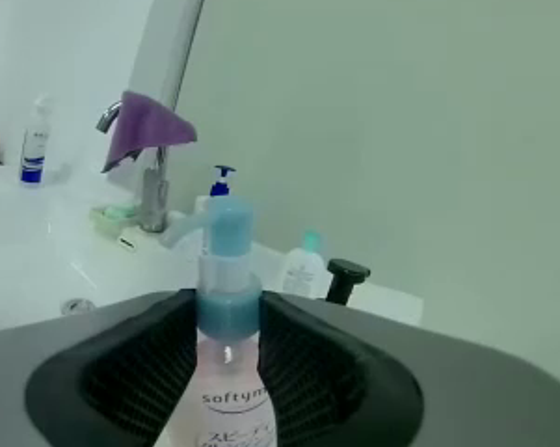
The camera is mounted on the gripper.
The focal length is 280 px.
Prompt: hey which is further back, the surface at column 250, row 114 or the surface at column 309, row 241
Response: The more distant is the surface at column 250, row 114.

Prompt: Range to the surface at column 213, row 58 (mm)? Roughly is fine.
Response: Looks like 727 mm.

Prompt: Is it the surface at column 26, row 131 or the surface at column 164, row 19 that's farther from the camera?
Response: The more distant is the surface at column 164, row 19.

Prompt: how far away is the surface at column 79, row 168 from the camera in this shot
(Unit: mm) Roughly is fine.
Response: It's about 719 mm away.

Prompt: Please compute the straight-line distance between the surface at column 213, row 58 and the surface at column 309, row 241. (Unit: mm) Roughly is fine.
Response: Somewhere around 645 mm.

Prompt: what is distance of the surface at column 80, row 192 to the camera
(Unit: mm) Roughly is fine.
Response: 649 mm, roughly.

